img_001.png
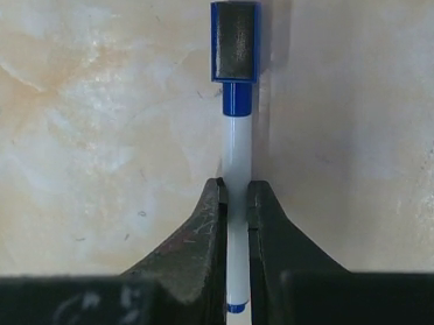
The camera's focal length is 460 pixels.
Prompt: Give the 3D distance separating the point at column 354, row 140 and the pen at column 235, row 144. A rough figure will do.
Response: Approx. 37 mm

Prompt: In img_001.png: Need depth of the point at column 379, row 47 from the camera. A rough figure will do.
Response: Approx. 127 mm

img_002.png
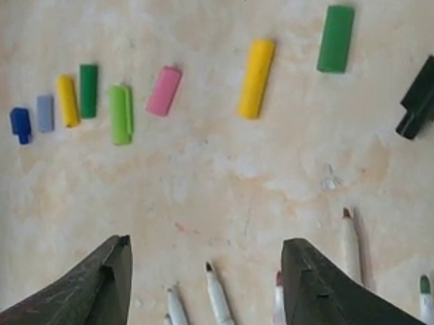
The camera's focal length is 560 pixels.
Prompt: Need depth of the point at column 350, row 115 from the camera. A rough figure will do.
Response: Approx. 256 mm

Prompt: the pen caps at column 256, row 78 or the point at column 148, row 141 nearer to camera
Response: The pen caps at column 256, row 78

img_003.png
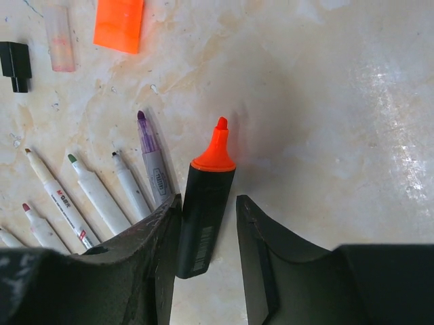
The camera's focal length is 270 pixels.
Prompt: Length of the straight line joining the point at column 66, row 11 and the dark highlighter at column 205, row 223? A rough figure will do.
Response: Approx. 161 mm

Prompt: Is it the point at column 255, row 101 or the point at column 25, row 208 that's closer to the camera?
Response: The point at column 255, row 101

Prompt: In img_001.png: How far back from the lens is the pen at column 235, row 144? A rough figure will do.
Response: Approx. 143 mm

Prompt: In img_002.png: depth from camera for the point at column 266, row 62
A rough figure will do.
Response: Approx. 288 mm

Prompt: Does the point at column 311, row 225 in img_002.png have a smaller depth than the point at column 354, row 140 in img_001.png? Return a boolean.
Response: False

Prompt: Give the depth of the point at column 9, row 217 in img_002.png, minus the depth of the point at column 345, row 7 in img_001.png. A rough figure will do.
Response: 399 mm

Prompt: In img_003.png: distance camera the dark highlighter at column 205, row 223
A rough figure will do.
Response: Approx. 149 mm

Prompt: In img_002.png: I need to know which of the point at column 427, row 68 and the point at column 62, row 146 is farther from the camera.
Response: The point at column 62, row 146

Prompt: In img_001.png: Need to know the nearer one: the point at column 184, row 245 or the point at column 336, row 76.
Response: The point at column 184, row 245

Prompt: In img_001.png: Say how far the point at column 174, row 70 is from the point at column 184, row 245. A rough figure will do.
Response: Approx. 71 mm

